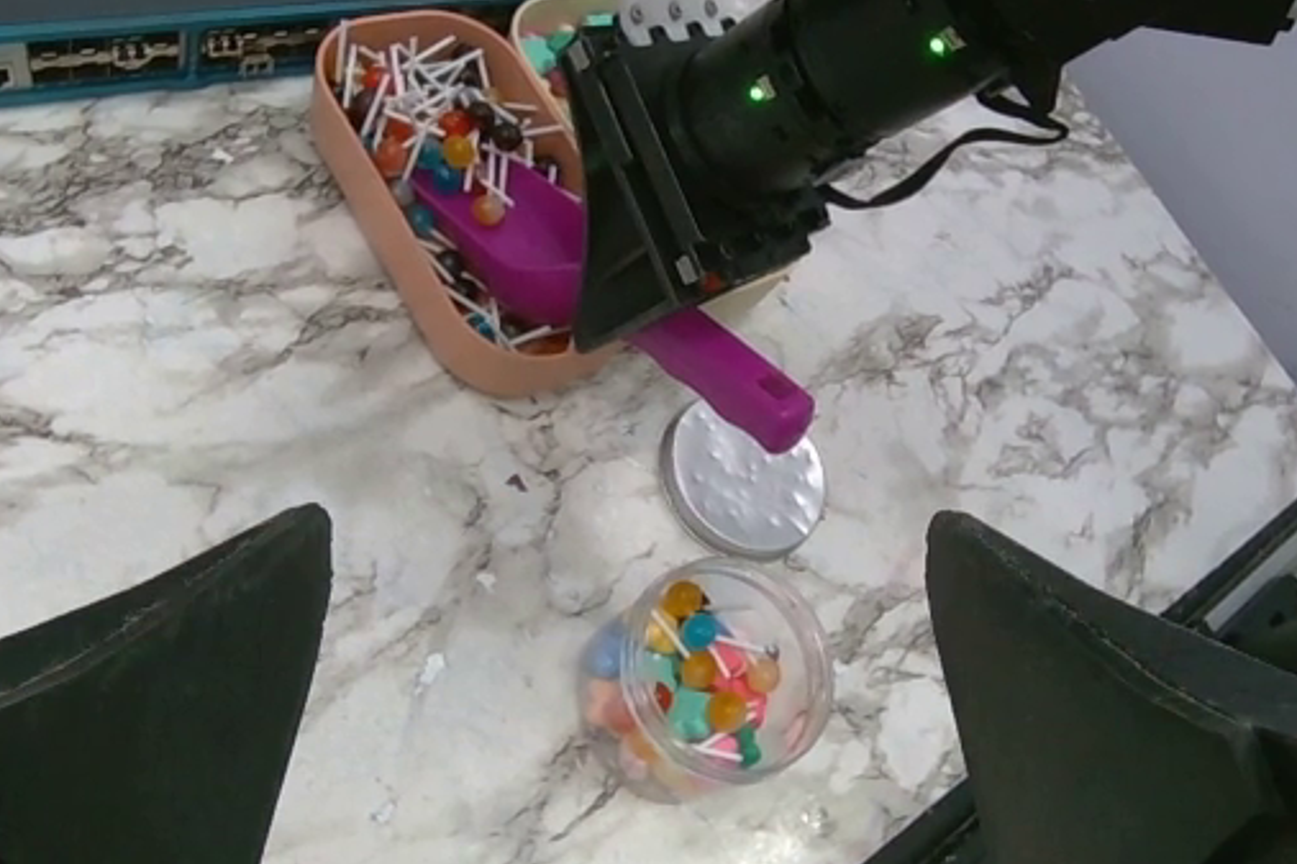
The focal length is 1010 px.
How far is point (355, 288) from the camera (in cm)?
44.1
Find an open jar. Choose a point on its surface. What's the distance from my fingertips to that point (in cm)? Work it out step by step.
Where the fingertips would meet: pixel (626, 535), depth ~ 14.9 cm
Open jar: pixel (798, 749), depth ~ 37.5 cm
Ahead = object depth - fingertip depth = 37.5 - 14.9 = 22.6 cm
Right of the fingertips ~ 5.4 cm
Down from the fingertips ~ 10.9 cm
Straight-line distance = sqrt(ahead**2 + right**2 + down**2) = sqrt(22.6**2 + 5.4**2 + 10.9**2) = 25.7 cm
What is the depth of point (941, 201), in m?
0.652
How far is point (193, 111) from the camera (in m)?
0.447
